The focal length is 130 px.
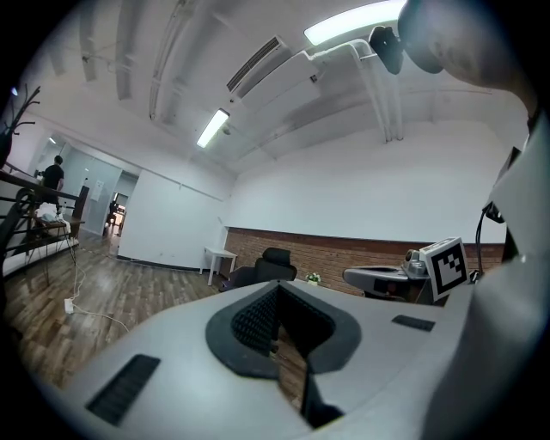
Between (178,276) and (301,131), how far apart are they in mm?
3746

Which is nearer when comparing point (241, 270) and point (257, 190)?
point (241, 270)

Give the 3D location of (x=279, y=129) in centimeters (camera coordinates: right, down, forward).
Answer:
(7.3, -167.5, 216.1)

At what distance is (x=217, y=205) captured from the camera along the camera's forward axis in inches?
135.30

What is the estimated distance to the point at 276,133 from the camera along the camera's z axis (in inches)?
87.07

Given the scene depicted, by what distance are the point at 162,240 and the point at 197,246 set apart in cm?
85.7

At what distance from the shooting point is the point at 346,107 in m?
1.333

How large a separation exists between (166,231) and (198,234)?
2.640 ft

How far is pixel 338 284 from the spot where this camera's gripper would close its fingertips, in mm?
1697

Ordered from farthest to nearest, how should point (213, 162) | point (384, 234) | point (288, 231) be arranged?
point (213, 162), point (288, 231), point (384, 234)

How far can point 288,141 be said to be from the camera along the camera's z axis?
2223mm

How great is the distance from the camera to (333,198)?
164.3 cm

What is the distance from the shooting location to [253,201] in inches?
111.37

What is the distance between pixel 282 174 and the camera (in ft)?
8.062

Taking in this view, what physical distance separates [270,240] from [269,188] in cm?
103.3

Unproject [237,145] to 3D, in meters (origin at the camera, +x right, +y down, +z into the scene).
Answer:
(-0.897, -1.711, 2.755)

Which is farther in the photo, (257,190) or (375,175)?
(257,190)

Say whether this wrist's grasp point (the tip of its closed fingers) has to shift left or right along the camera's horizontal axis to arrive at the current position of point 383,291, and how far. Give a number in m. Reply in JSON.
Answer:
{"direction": "right", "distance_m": 0.143}

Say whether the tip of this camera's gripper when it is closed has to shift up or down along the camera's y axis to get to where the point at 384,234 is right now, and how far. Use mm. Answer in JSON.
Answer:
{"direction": "down", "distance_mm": 114}

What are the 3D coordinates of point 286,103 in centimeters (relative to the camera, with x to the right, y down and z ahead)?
(12.6, -134.9, 122.8)

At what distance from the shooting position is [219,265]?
10.814ft

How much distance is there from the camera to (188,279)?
7.631 ft

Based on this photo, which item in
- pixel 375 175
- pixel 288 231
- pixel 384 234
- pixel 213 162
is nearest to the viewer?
pixel 384 234

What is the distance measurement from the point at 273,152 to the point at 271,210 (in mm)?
1273

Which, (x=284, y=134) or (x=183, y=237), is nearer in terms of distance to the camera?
(x=284, y=134)

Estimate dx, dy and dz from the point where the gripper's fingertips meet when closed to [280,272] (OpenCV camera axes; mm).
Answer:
(42, 526, 1206)

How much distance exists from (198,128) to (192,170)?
1.058 metres
